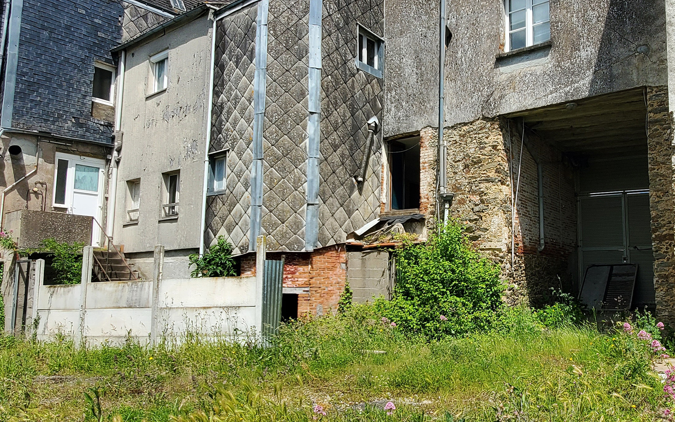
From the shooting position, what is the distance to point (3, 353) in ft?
34.5

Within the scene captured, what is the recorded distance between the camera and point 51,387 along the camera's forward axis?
25.9 ft

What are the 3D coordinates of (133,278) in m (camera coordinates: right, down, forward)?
(-5.06, 1.69, 16.04)

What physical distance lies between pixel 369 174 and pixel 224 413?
993cm

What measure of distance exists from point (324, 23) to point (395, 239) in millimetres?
4822

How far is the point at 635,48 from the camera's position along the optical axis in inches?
420

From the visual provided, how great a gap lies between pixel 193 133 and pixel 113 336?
548cm

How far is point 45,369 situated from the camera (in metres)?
10.0

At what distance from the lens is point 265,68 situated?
13.5 metres

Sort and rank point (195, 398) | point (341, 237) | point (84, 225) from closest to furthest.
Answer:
point (195, 398)
point (341, 237)
point (84, 225)

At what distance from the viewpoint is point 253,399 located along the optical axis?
4972mm

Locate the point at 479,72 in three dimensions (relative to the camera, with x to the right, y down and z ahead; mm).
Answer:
(2820, -2752, 12701)

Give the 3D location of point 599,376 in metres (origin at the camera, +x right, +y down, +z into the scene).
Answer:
(2.48, 1.57, 6.02)

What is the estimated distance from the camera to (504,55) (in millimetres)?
12303

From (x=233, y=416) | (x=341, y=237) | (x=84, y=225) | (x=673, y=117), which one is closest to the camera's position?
(x=233, y=416)

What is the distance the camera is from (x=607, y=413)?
4.64 meters

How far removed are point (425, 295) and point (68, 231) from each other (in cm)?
917

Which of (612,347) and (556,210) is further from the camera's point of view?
(556,210)

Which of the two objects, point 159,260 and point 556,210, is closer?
point 159,260

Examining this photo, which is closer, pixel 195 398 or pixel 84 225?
pixel 195 398

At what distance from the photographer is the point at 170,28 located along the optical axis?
16.3 m

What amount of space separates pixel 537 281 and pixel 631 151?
4258 mm

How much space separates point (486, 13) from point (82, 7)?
11005 mm
